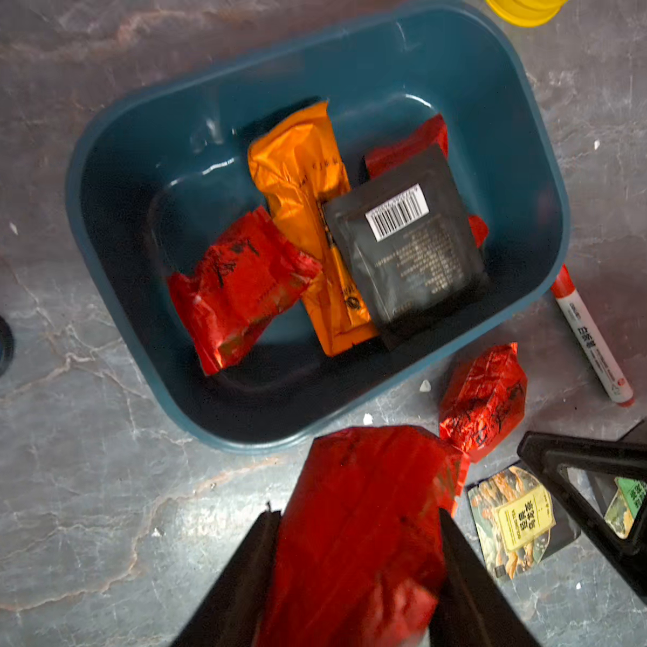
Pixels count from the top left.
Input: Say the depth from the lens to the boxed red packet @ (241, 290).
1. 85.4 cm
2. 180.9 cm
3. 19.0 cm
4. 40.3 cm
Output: 3. 19.0 cm
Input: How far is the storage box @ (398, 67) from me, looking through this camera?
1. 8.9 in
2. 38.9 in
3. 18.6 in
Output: 1. 8.9 in
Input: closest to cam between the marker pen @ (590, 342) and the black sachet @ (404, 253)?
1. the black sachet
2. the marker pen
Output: 1. the black sachet
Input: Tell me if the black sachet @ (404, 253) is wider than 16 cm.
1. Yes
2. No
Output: 2. No
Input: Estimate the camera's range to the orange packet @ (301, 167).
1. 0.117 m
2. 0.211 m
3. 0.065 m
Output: 2. 0.211 m
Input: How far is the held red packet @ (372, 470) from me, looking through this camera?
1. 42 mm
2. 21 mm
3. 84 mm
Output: 3. 84 mm
